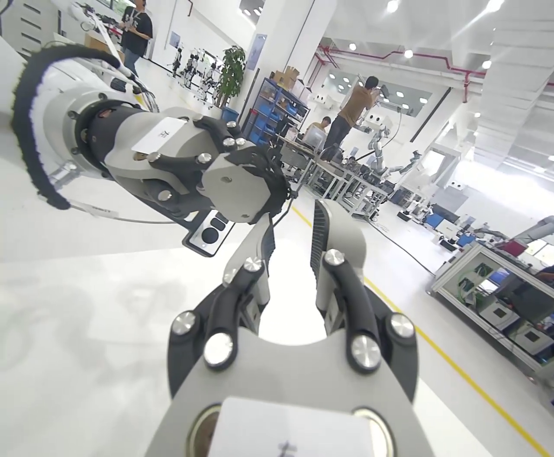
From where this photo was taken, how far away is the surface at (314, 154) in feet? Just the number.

13.2

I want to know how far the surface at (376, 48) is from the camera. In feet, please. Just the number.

18.6

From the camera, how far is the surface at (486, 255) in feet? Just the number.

7.9

